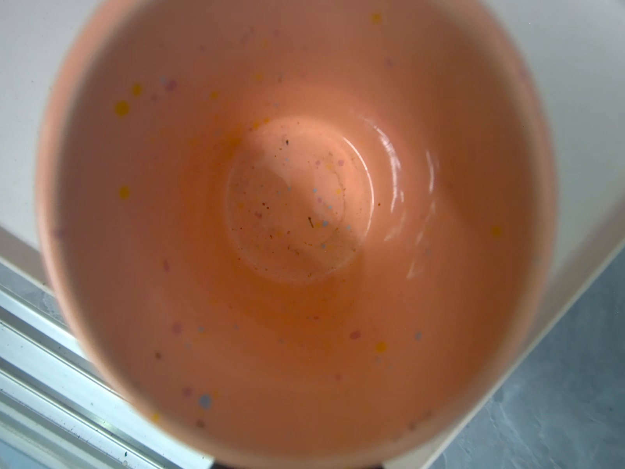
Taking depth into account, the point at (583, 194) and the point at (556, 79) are 2.2 in apart.
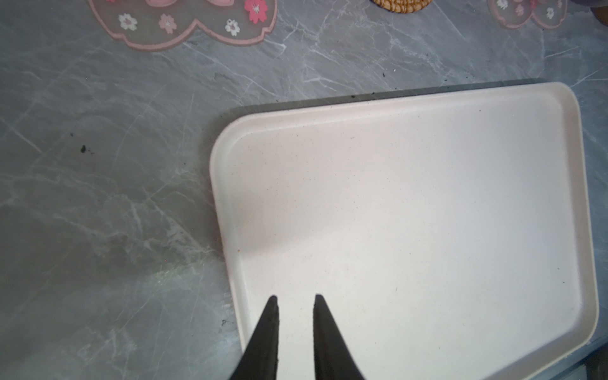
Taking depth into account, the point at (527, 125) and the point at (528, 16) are 4.3 in apart.
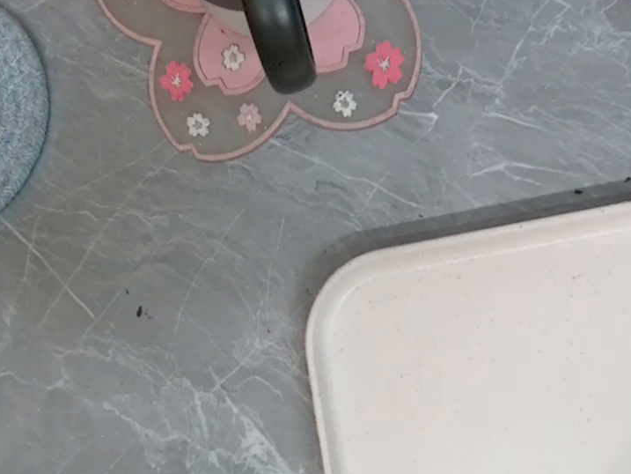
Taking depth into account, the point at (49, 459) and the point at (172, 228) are 4.3 in apart.
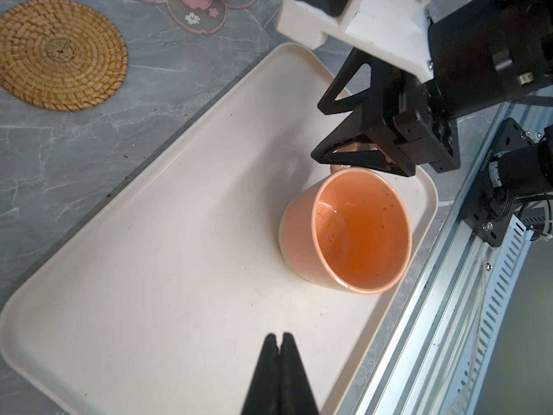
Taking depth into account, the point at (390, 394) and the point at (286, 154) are 10.4 in apart.
